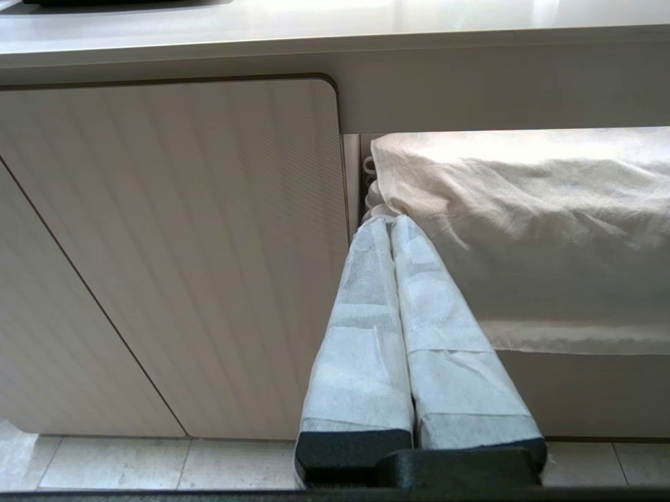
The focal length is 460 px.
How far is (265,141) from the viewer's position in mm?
512

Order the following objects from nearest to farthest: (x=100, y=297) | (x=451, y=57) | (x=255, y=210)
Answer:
(x=451, y=57)
(x=255, y=210)
(x=100, y=297)

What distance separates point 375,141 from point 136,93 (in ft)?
1.467

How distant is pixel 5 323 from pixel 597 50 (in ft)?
3.179

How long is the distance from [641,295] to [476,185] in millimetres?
331

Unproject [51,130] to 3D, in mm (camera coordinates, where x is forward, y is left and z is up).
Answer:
(522, 319, 137)

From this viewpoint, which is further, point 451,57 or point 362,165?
point 362,165

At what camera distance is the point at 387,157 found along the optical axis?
0.811 meters

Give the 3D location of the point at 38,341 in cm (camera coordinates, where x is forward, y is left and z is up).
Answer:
(84.2, 54.1, -16.7)

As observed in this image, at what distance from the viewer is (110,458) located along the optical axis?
3.575 feet

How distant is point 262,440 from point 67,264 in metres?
0.629

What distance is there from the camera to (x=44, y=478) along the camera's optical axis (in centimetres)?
106.5

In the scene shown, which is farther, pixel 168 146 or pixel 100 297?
pixel 100 297

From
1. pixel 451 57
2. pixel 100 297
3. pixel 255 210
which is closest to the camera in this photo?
pixel 451 57

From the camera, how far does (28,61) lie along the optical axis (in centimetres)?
47.4

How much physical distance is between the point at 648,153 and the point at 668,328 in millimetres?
299

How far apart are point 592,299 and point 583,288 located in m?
0.025

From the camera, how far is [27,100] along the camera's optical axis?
50.0 centimetres

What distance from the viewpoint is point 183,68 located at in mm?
472

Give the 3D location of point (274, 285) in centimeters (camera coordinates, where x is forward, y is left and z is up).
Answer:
(67.8, 8.9, -5.1)

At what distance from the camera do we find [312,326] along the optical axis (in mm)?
740

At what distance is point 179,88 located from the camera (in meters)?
0.476

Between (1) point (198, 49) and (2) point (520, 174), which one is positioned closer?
(1) point (198, 49)
